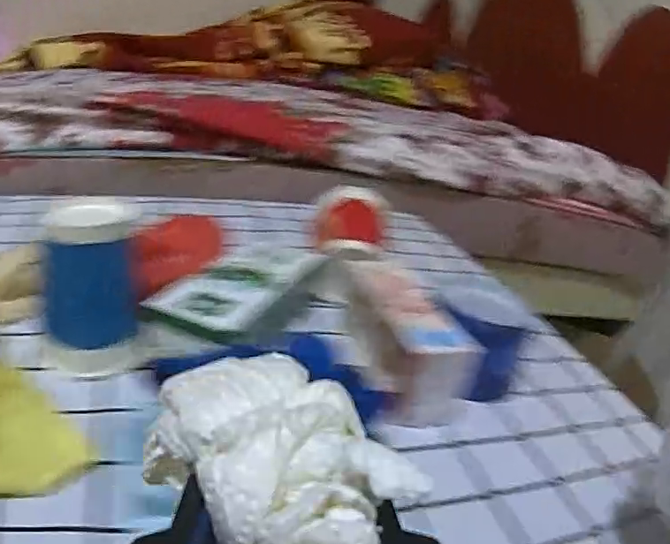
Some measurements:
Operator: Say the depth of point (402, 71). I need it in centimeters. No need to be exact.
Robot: 145
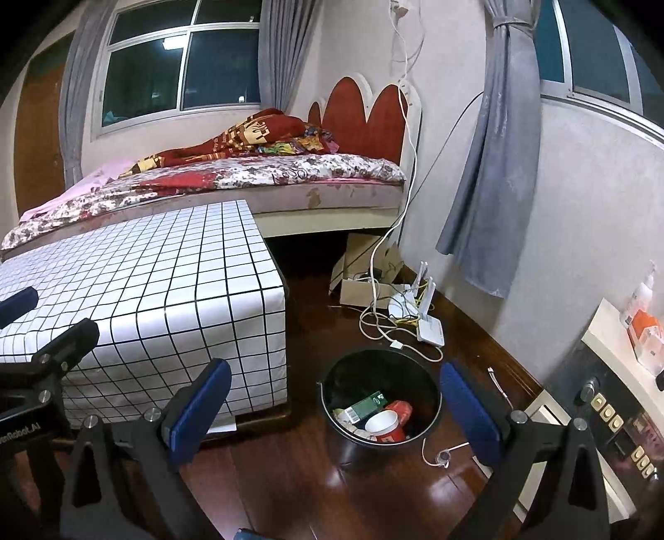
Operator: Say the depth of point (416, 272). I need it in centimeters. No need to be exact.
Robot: 117
